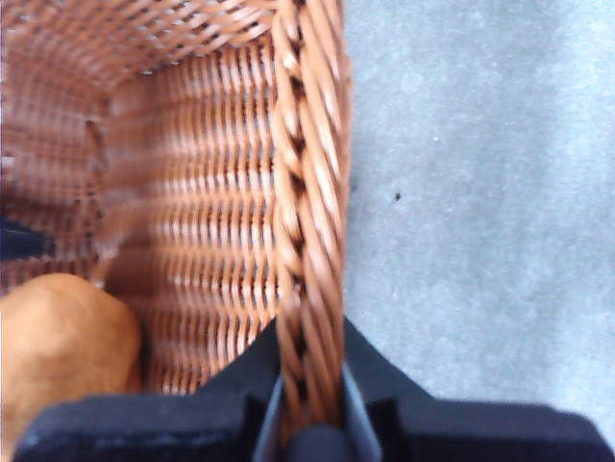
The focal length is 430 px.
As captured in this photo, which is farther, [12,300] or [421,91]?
[421,91]

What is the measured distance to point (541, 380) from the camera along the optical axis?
0.179 metres

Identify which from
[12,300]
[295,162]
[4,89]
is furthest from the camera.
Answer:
[4,89]

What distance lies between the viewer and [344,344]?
0.100 m

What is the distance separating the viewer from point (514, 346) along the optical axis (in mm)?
185

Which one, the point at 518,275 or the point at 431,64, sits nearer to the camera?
the point at 518,275

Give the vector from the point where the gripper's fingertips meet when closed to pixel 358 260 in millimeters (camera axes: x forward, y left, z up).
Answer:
(86, -22, 10)

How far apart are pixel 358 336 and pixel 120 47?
17.7 centimetres

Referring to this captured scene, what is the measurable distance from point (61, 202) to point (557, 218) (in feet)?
0.762

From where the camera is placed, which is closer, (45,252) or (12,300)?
(12,300)

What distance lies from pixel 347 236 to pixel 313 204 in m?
0.136

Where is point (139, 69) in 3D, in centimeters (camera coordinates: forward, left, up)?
(21.4, 8.6, 7.8)

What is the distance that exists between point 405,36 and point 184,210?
0.144 meters

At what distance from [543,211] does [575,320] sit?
1.84 inches

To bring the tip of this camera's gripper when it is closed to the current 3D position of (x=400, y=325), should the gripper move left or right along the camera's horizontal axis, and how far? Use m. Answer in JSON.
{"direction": "right", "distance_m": 0.041}

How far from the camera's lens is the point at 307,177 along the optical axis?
0.300 feet

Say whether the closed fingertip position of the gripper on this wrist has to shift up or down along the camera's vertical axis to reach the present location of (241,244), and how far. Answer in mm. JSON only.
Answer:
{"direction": "up", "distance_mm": 20}

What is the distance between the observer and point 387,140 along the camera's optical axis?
222 mm

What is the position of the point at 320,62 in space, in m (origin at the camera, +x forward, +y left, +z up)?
(0.090, -0.001, 0.035)

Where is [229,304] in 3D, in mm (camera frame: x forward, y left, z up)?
(177, 35, -31)

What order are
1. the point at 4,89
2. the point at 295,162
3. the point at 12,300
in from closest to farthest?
1. the point at 295,162
2. the point at 12,300
3. the point at 4,89

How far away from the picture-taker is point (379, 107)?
227mm

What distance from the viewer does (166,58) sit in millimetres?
202

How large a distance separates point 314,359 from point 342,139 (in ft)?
0.151

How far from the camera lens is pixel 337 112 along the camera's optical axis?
0.295 ft

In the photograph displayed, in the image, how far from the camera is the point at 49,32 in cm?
19.6

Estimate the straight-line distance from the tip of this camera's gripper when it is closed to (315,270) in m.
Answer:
0.048
